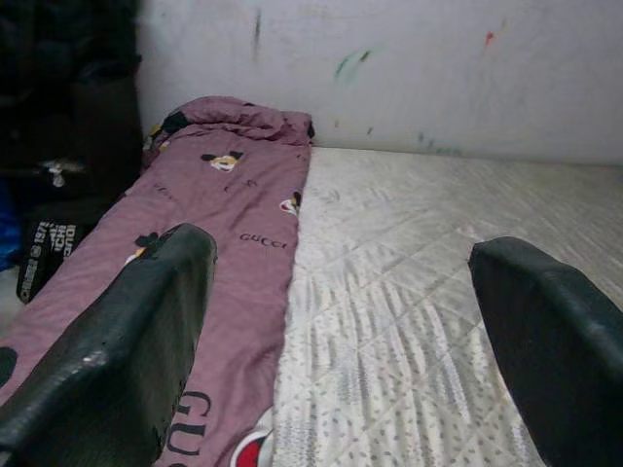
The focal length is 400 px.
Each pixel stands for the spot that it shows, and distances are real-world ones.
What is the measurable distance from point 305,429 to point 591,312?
483 millimetres

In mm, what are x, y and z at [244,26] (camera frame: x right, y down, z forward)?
(-205, -621, 1221)

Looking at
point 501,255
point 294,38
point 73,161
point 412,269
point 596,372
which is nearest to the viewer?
point 596,372

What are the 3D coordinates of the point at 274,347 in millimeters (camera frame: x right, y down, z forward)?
(-52, 172, 573)

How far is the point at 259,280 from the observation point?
2.282ft

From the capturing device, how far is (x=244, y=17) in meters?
1.210

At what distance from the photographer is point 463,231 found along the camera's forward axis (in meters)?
0.938

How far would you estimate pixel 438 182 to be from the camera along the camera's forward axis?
3.901 feet

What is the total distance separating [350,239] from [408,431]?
441mm

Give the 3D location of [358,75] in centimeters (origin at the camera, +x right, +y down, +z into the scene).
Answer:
(15.4, -49.9, 129.2)

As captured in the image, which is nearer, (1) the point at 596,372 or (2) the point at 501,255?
(1) the point at 596,372

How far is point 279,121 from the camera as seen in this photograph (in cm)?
126.0

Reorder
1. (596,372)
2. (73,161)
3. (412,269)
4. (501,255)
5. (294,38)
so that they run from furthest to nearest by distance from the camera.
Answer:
(294,38) → (73,161) → (412,269) → (501,255) → (596,372)

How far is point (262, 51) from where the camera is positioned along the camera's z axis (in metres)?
1.254

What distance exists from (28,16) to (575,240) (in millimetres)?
1319

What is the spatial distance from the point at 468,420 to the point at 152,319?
1.815 feet

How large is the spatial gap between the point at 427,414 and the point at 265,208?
1.812 feet

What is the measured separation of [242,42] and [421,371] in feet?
3.607

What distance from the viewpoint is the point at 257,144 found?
1.231 m

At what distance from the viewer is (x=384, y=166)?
4.119ft

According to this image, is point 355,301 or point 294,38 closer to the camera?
point 355,301

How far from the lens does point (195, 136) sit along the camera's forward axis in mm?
1239

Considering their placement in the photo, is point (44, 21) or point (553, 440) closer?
point (553, 440)
